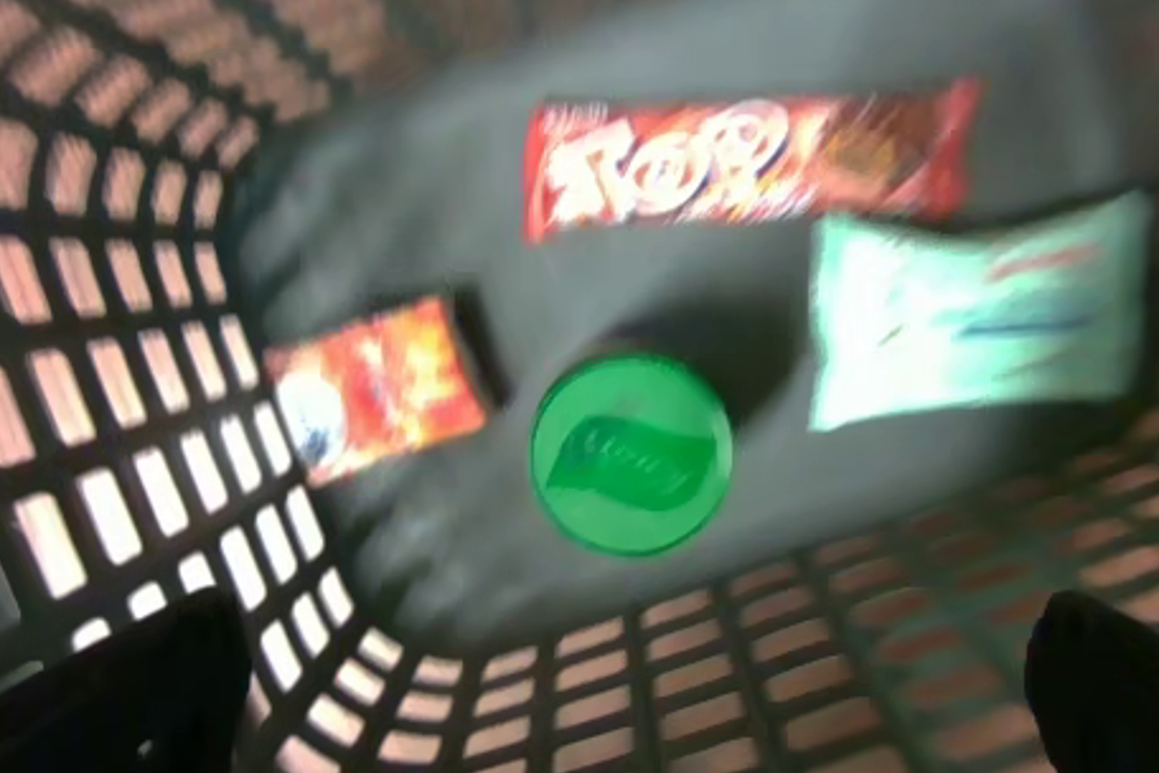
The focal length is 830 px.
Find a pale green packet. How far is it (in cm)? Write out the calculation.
Position in the image: (995, 316)
Edge pixels: (813, 325), (1140, 297)
Apparent span = √((1140 − 813)² + (325 − 297)²) = 328 px
Actual span ≈ 12.9 cm
Depth = focal length × actual span ÷ apparent span = 830 × 12.9 ÷ 328 = 32.6 cm
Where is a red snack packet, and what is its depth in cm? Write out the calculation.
Position in the image: (758, 161)
Edge pixels: (528, 173), (965, 149)
Apparent span = √((965 − 528)² + (173 − 149)²) = 438 px
Actual span ≈ 17.6 cm
Depth = focal length × actual span ÷ apparent span = 830 × 17.6 ÷ 438 = 33.4 cm
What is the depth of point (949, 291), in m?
0.319
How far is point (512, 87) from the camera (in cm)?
33.2
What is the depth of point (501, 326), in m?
0.340
